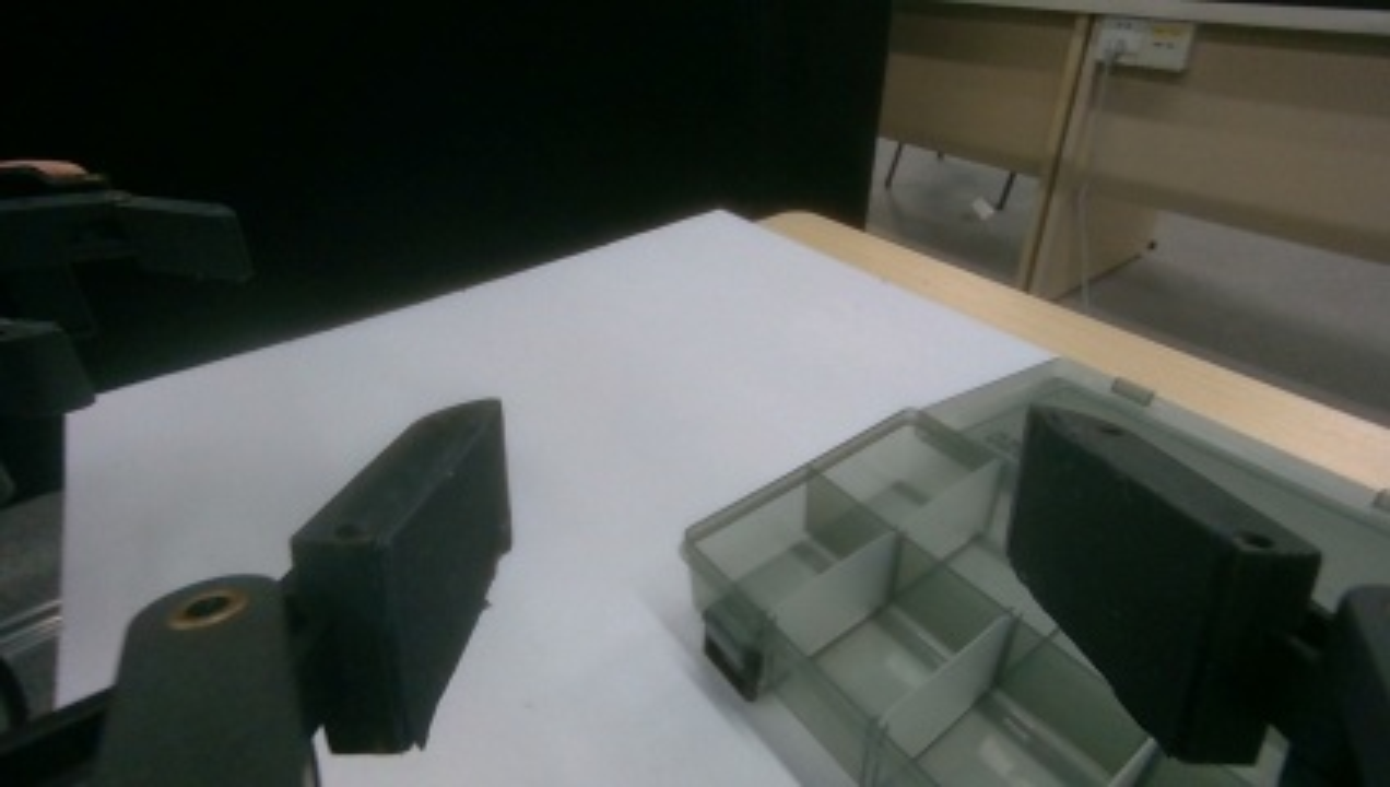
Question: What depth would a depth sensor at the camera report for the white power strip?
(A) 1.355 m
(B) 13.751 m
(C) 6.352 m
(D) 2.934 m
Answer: A

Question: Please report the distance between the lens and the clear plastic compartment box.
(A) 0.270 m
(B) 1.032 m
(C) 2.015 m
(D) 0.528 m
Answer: A

